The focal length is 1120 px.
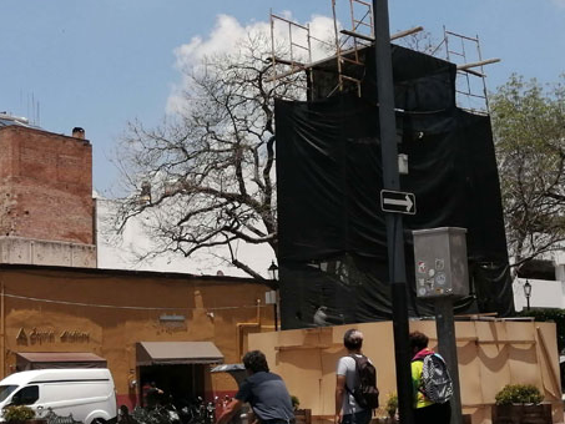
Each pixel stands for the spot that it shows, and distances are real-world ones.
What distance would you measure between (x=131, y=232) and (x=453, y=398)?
160ft

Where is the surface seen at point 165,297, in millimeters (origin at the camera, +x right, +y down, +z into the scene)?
(-4662, 3396, 44949)

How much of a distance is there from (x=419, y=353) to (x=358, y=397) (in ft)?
2.76

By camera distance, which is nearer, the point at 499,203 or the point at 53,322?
the point at 499,203

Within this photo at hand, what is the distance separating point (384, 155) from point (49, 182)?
43337 mm

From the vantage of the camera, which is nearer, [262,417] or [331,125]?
[262,417]

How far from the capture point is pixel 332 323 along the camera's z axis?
27.9m

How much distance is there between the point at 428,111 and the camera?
29.9 meters

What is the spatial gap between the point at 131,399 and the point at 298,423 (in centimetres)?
2065

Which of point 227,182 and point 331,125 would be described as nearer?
point 331,125

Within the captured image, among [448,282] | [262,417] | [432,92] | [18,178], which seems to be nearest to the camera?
[262,417]

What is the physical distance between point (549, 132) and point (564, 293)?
3167 cm

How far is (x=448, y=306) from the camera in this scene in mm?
12389

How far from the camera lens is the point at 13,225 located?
51736 mm

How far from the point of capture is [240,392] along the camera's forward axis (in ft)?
33.3

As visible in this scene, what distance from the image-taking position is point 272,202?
4041 centimetres

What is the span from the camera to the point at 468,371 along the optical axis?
2486 centimetres

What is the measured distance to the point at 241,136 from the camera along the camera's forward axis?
38760mm

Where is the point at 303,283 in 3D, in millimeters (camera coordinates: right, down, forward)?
(542, 1809, 28346)

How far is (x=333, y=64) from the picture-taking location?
3022cm

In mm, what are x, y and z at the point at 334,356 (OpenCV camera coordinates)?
(1184, 3235, 25249)

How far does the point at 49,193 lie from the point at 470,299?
95.5 ft

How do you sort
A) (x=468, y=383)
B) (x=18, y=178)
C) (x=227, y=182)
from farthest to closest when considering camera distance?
1. (x=18, y=178)
2. (x=227, y=182)
3. (x=468, y=383)
